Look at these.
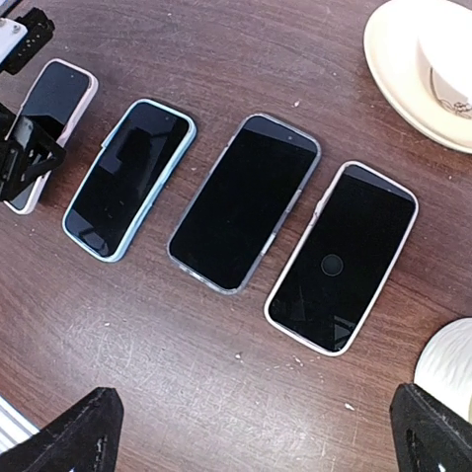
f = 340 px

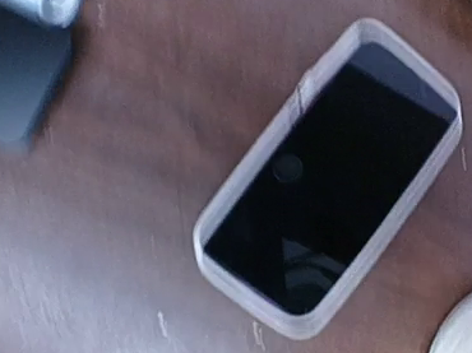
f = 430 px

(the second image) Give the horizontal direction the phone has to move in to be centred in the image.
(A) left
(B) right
A
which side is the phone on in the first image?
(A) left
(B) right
B
